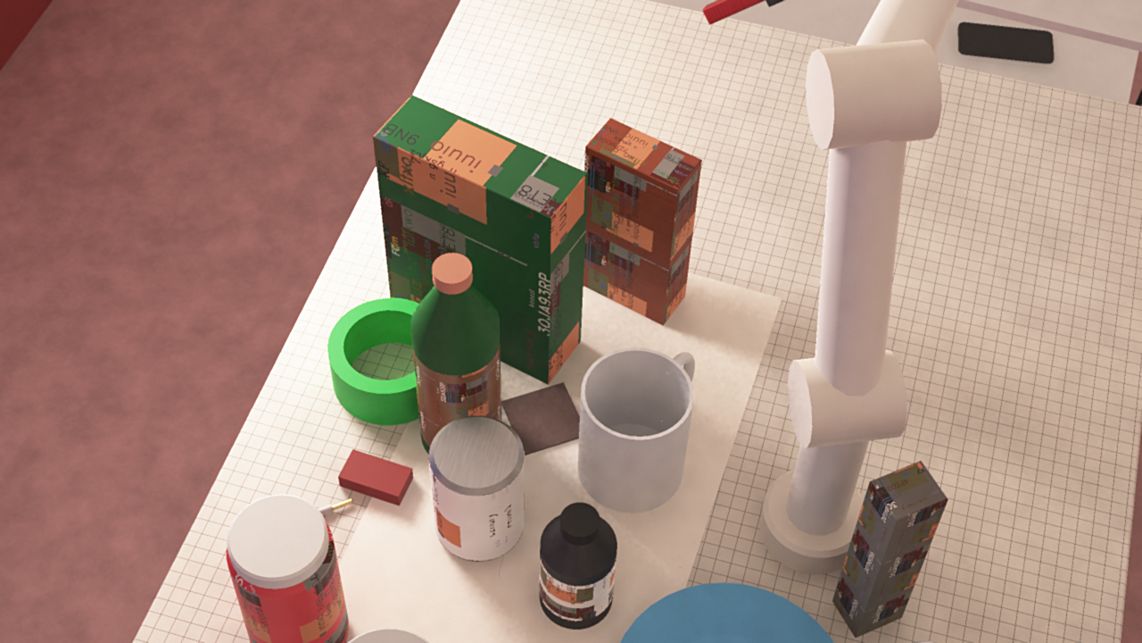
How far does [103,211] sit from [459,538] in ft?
5.26

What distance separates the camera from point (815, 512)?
1.27 metres

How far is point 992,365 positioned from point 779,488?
26.2 centimetres

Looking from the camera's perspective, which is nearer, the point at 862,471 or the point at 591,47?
the point at 862,471

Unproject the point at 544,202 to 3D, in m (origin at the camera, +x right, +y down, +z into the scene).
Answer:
(-0.021, -0.093, 1.262)

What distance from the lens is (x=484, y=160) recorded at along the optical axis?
1289mm

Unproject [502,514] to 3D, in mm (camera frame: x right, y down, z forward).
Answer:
(-54, 152, 1268)

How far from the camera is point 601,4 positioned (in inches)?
68.48

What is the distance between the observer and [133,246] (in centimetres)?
264.6

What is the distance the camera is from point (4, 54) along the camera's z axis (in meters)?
2.88

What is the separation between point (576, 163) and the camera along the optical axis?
159.4 centimetres

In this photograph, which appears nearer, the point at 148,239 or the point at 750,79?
the point at 750,79

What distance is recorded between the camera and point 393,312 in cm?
141.8

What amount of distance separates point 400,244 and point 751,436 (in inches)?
13.65

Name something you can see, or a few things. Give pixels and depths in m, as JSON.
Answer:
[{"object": "box", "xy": [639, 220], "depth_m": 1.383}, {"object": "tile", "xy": [543, 418], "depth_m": 1.403}]

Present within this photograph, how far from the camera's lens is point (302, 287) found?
2.60 meters

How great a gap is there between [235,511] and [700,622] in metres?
0.40
